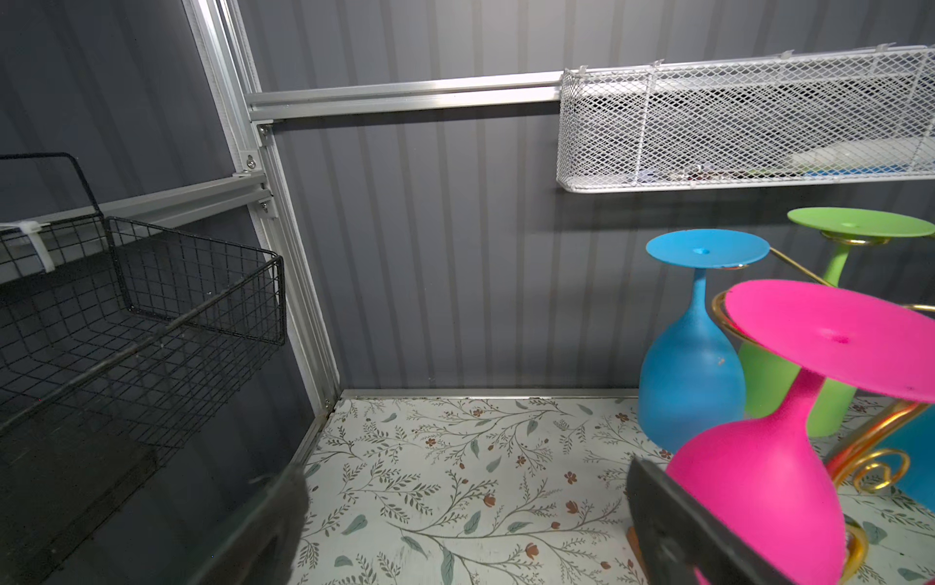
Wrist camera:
Question: The stem at (832, 275) — how far ahead of the fingertips along the approach axis, in cm? Answer in JSON.
Answer: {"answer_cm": 17.6}

Question: Sideways distance, fingertips to the stem at (832, 275), in cm? Answer in JSON. Use signs: + is right.
Answer: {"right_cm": 29.7}

